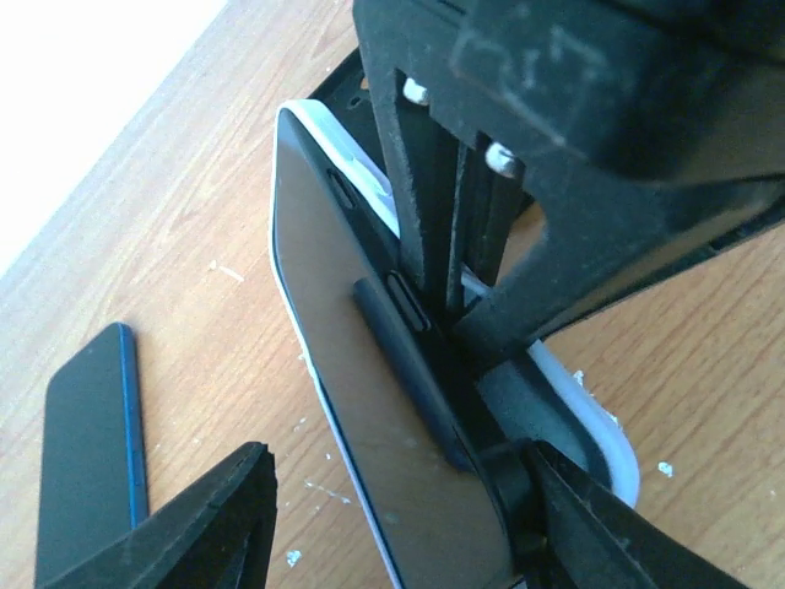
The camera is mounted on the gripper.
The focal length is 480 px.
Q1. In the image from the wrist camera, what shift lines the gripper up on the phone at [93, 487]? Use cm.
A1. 14.4 to the left / 10.7 down

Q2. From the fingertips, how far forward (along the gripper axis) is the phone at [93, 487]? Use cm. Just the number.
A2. 9.5

